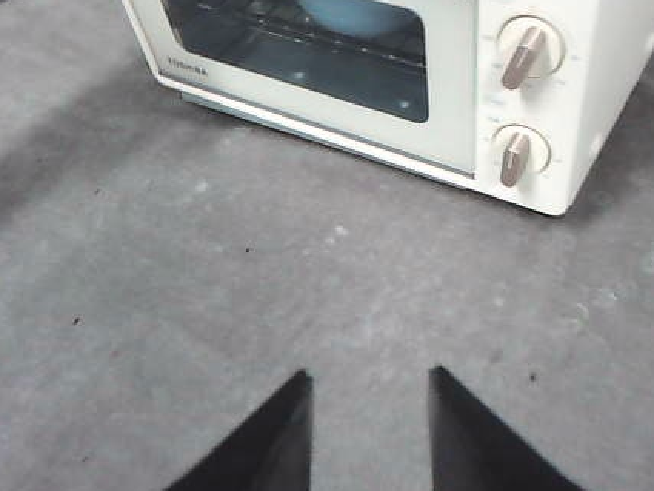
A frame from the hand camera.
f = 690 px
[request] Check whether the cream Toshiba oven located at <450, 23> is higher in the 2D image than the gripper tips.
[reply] Yes.
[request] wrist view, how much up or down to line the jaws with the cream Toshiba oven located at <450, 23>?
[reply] About 3.7cm up.
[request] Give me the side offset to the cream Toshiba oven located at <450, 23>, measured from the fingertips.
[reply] About 4.6cm to the right.
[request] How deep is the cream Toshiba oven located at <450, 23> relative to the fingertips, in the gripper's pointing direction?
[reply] 30.0cm.
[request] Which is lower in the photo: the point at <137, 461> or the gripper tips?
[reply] The point at <137, 461> is lower in the photo.
